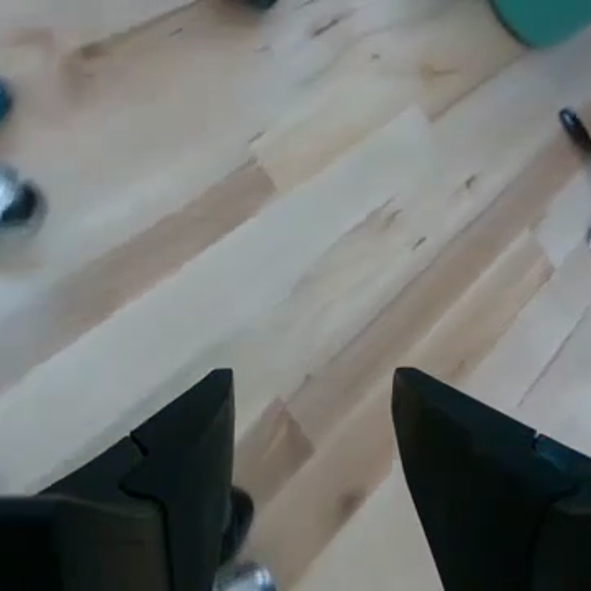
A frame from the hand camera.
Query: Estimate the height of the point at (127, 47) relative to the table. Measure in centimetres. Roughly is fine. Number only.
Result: 0
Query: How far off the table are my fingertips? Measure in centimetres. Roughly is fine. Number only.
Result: 18
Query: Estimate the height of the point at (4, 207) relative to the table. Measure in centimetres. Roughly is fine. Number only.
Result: 4
